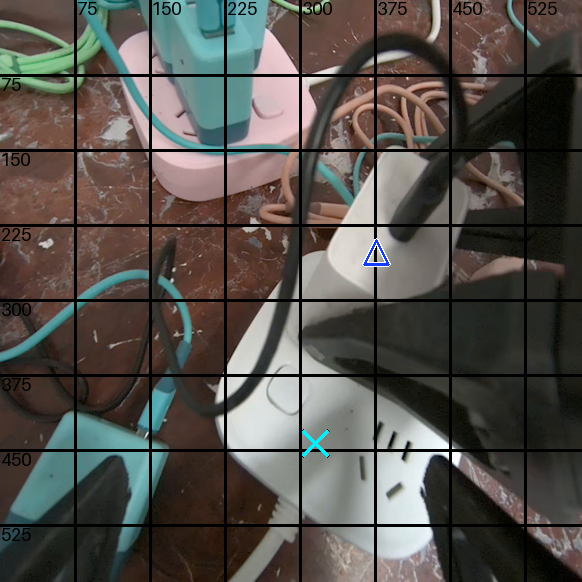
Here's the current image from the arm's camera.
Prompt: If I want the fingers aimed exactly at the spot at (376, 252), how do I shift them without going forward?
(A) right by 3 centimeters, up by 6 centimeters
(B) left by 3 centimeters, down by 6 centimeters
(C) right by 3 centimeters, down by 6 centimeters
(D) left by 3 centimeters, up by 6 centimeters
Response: A

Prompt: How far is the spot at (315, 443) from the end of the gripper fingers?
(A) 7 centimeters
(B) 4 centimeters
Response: B

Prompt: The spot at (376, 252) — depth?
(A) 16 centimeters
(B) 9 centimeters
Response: B

